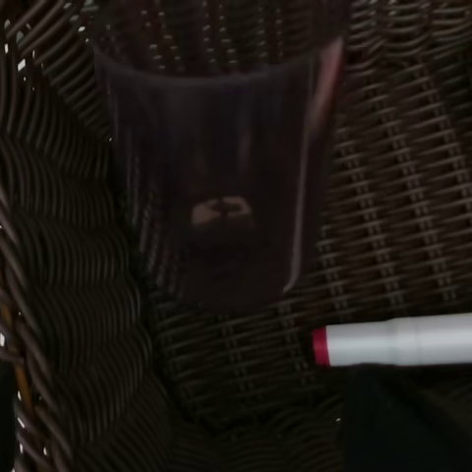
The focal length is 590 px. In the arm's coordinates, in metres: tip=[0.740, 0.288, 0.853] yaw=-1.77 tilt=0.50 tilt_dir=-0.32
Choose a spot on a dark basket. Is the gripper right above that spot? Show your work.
Dark basket: at (206, 393)
Where the gripper would land: (152, 341)
Error right in the image ≈ 0.022 m
Error up in the image ≈ -0.021 m
Image right, in the arm's axes = (cos(yaw), sin(yaw)) = (cos(-1.77), sin(-1.77)) = (-0.198, -0.980)
Image up, in the arm's axes = (-sin(yaw), cos(yaw)) = (0.980, -0.198)
Move = error right × image right + error up × image up = 0.022 × (-0.198, -0.980) + (-0.021) × (0.980, -0.198) = (-0.025, -0.017) m
Target = tip + move = (0.740, 0.288) + (-0.025, -0.017) = (0.715, 0.271) m
Distance to move = √((-0.025)² + (-0.017)²) = 0.030 m
Lined up (within 0.02 m)? 0.030 ≥ 0.02, so no
